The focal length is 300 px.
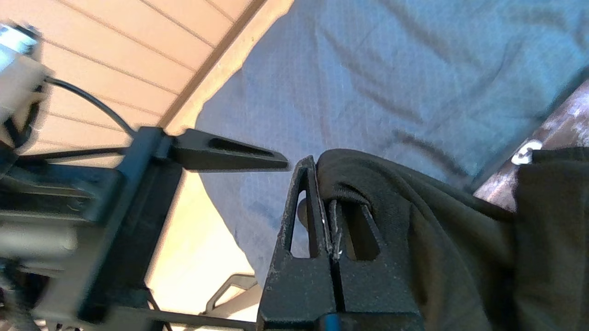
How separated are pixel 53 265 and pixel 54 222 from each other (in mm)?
25

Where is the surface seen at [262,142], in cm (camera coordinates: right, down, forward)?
(-3.6, -2.8, 34.1)

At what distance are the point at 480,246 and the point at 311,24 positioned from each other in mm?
277

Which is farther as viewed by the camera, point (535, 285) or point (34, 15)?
point (34, 15)

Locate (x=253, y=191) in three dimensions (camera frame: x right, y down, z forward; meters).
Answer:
(-0.046, 0.028, 0.338)

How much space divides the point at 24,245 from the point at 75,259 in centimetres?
3.2

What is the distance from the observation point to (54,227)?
0.137m

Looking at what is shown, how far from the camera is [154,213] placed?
6.56 inches

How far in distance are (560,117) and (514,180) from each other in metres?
0.053

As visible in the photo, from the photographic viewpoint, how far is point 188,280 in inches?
46.18

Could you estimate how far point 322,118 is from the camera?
0.310 meters

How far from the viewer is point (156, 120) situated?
131.2 centimetres

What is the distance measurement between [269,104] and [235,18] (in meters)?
0.973

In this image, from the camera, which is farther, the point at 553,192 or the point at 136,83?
the point at 136,83

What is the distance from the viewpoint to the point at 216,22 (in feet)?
3.679

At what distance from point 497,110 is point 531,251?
116 millimetres

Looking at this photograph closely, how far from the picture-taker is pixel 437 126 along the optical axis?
0.822 ft

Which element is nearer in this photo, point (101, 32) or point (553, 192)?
point (553, 192)

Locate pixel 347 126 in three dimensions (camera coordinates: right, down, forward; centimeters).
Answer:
(5.4, -4.0, 29.5)

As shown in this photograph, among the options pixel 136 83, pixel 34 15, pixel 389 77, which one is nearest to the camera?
pixel 389 77

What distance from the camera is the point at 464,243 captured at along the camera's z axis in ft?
0.565

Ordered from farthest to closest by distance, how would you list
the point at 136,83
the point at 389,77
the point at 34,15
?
the point at 136,83 → the point at 34,15 → the point at 389,77

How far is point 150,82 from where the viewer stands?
1154mm
